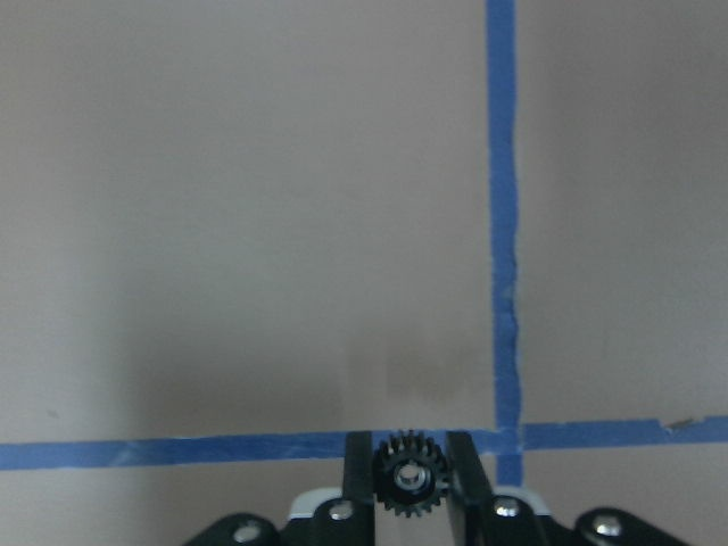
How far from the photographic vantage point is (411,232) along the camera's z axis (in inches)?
7.24

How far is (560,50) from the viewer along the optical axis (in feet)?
0.582

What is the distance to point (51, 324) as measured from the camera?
0.187 metres

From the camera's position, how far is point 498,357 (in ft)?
0.617

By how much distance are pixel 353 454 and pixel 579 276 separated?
10.1cm

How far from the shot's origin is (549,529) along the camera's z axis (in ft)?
0.342

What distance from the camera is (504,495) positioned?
0.384 feet

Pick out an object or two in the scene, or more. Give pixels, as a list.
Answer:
- bearing gear (408, 481)

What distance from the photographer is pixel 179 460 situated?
0.192m

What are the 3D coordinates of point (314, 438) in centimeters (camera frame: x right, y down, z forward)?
(-1.9, 5.9, 19.1)

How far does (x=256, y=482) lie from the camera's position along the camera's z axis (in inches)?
7.59

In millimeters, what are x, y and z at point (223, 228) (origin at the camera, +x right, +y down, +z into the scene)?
(-50, -16, 184)

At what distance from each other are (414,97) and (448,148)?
0.82 inches

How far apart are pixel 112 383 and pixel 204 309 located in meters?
0.043

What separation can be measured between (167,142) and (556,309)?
0.483 feet
